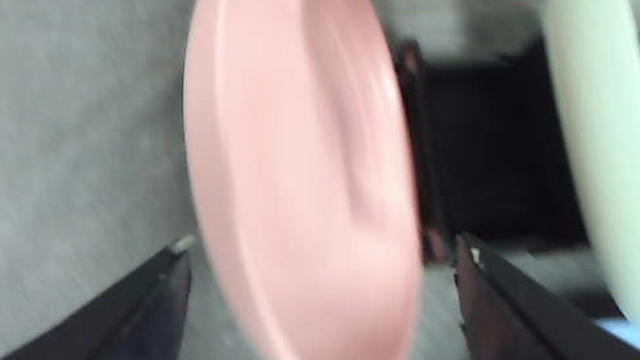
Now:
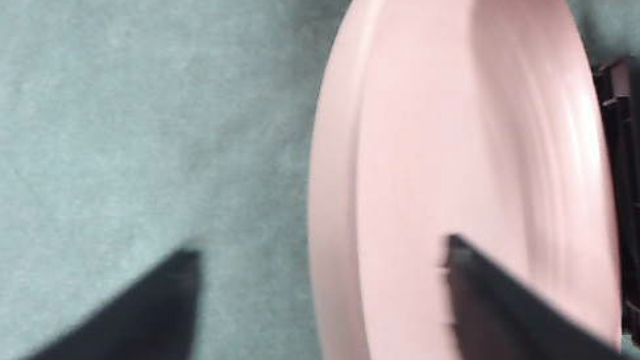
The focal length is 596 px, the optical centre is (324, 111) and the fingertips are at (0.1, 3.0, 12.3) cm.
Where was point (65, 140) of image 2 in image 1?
out of view
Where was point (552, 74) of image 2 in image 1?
[362, 58]
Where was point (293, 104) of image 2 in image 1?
[150, 90]
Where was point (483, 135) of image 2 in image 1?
[312, 102]
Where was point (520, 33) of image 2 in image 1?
[338, 23]
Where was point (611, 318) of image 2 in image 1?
[415, 252]
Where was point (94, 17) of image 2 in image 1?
out of view
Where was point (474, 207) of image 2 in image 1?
[310, 168]
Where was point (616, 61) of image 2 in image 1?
[408, 47]
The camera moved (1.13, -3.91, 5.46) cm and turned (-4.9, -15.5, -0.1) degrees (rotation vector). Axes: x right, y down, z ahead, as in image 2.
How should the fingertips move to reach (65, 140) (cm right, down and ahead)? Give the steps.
In image 1: out of view, so can't triangulate
Depth by eye ~ 31.7 cm
Right of the camera = (x - centre x) * depth / focal length = (65 - 324) * 31.7 / 596 = -13.8 cm
Down from the camera = (y - centre y) * depth / focal length = (140 - 111) * 31.7 / 596 = 1.5 cm
Offset = (right, down, depth) - fingertips = (-13.8, 1.5, 31.7) - (0.1, 3.0, 12.3) = (-13.9, -1.5, 19.4) cm
Would closing now pinch that exact spot? no
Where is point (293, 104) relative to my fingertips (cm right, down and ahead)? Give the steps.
In image 1: (150, 90)
Lens distortion: small
Without the rotation = (150, 90) rotated by (4.9, 15.5, 0.1) degrees = (316, 40)
Disparity in y = 40 - 104 = -64 px
Pixels from centre = 40 - 111 = -71 px
Depth = (focal length * move down - pixels from centre * move ahead) / disparity = (596 * (-3.91) - (-71) * 5.46) / (-64) = (-2330.36 - (-387.66)) / (-64) = -1942.7 / (-64) = 30.4 cm
Right of the camera = (x - centre x) * depth / focal length = (293 - 324) * 30.4 / 596 = -1.6 cm
Down from the camera = (y - centre y) * depth / focal length = (104 - 111) * 30.4 / 596 = -0.4 cm
Offset = (right, down, depth) - fingertips = (-1.6, -0.4, 30.4) - (0.1, 3.0, 12.3) = (-1.7, -3.4, 18.1) cm
Would closing now pinch that exact spot? no
